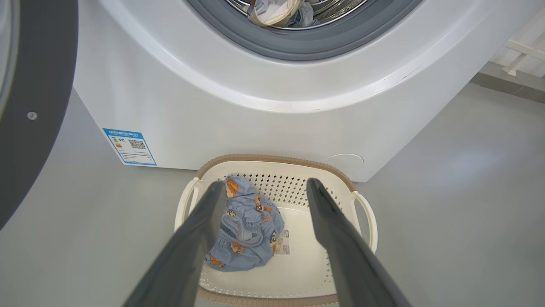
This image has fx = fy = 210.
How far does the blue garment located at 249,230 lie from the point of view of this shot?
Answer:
Depth: 14.9 in.
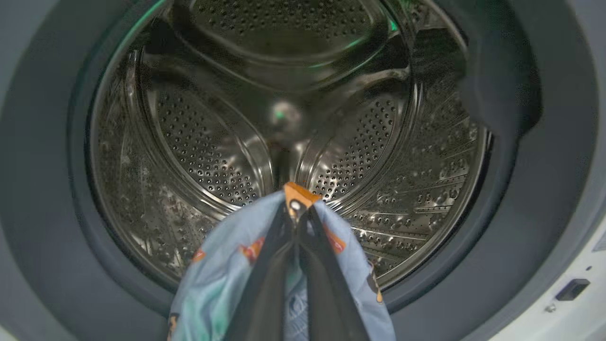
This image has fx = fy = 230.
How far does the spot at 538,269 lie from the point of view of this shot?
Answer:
Depth: 5.8 in.
